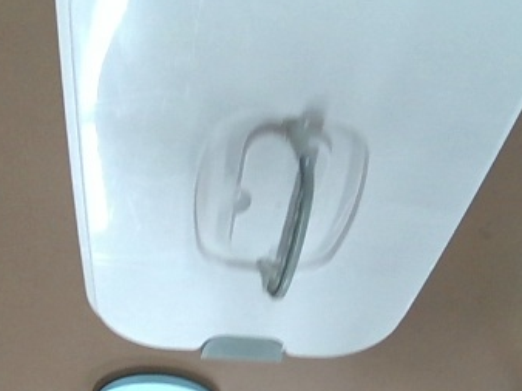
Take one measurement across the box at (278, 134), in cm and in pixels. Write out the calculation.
Physical size: about 23.9 cm
Endpoints: (68, 134), (508, 134)
Apparent size = 508 - 68 = 440 px
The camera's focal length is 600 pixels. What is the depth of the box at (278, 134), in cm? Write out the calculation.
Depth = focal length * physical size / apparent size = 600 * 23.9 / 440 = 32.6 cm
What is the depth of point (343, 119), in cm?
31.7
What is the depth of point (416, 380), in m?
0.83
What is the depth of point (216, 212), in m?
0.36
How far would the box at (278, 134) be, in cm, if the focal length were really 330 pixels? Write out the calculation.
Depth = focal length * physical size / apparent size = 330 * 23.9 / 440 = 17.9 cm
